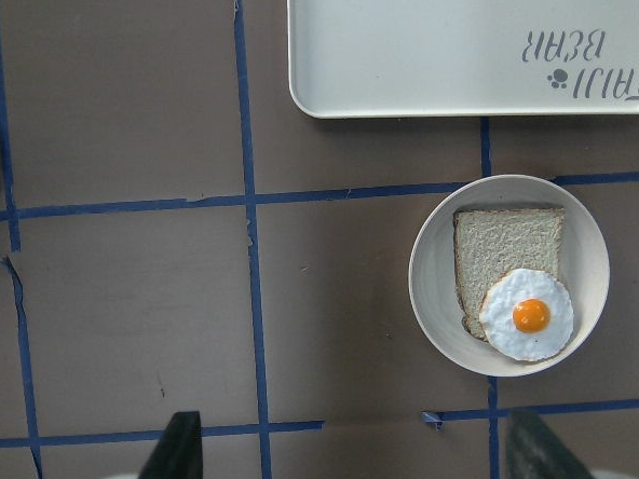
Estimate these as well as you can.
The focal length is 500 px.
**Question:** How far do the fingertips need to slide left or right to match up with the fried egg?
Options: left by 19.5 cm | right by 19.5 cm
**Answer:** right by 19.5 cm

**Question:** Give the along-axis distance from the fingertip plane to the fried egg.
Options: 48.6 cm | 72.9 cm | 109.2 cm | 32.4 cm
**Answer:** 32.4 cm

